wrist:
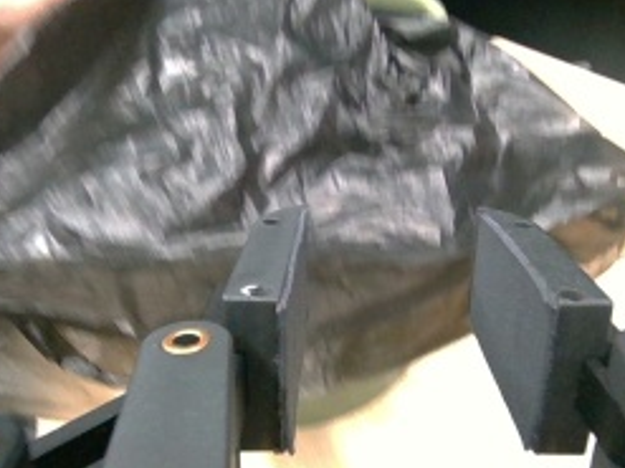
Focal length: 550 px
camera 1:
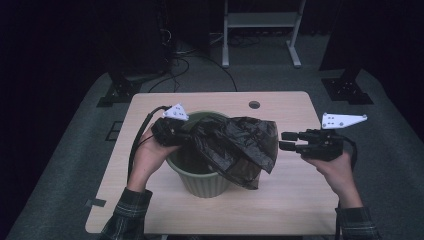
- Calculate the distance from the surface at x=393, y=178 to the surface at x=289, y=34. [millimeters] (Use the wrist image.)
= 75
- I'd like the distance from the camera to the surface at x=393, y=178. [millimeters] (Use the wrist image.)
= 180
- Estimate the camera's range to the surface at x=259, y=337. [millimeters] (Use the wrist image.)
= 74
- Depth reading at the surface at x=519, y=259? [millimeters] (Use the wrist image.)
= 83
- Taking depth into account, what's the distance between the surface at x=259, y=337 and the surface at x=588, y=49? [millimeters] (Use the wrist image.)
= 1834
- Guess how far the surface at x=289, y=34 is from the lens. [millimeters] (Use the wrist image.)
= 209
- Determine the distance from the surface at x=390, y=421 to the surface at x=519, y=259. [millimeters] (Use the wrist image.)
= 252
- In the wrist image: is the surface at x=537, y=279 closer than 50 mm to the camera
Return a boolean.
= False
